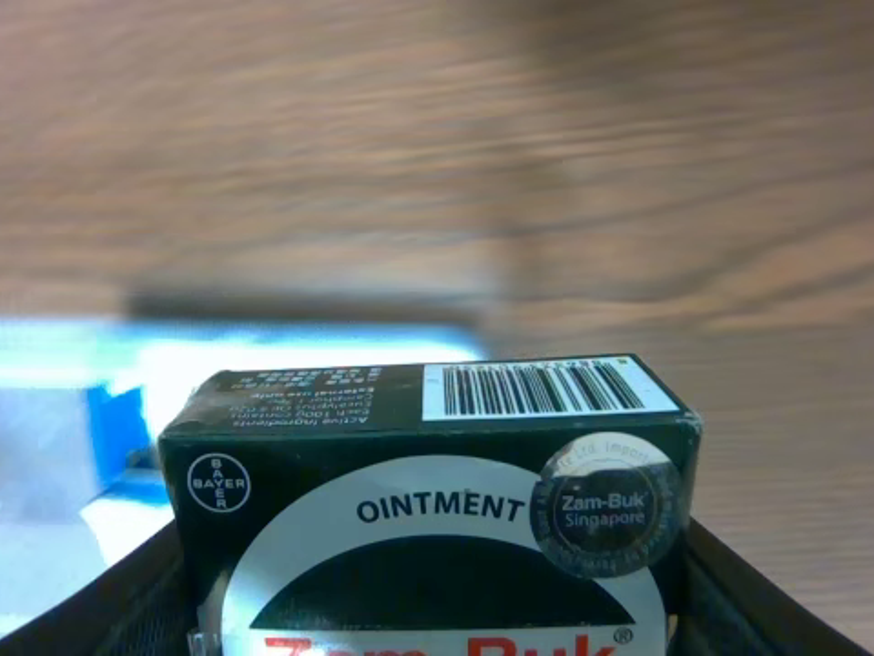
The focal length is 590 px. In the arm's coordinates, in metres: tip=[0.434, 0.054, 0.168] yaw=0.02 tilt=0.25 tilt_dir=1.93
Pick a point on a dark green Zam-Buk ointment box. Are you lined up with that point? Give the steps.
Dark green Zam-Buk ointment box: pixel (432, 509)
Where the gripper would land: (439, 542)
Gap right in the picture: about 0.001 m
Gap up in the picture: about 0.020 m
Picture right, in the arm's axes = (cos(yaw), sin(yaw)) = (cos(0.02), sin(0.02)) = (1.000, 0.020)
Picture up, in the arm's axes = (-sin(yaw), cos(yaw)) = (-0.020, 1.000)
Move = gap right * picture right + gap up * picture up = 0.001 * (1.000, 0.020) + 0.020 * (-0.020, 1.000) = (0.001, 0.020) m
Target = tip + move = (0.434, 0.054) + (0.001, 0.020) = (0.435, 0.074) m
Length of the move = sqrt(0.001^2 + 0.020^2) = 0.02002 m
Lined up (within 0.02 m)? 0.02002 >= 0.02, so no
